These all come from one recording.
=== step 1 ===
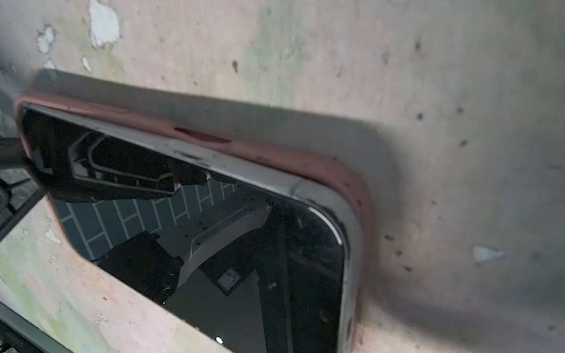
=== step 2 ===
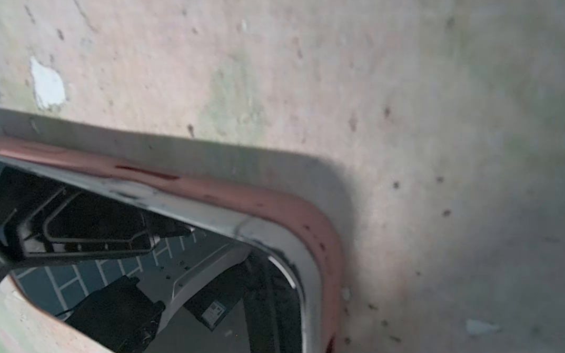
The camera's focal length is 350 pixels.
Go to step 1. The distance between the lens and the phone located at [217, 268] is 5 in.
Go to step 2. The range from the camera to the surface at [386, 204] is 3 in.
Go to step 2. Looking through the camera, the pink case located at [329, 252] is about 3 in away.
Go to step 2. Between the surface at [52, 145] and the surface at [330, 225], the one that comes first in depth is the surface at [330, 225].
